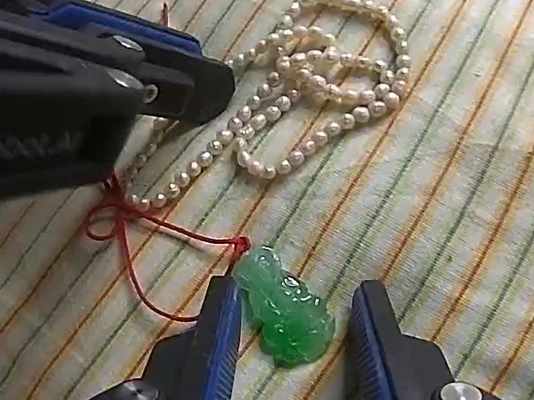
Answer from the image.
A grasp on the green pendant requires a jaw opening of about 1.6 cm.
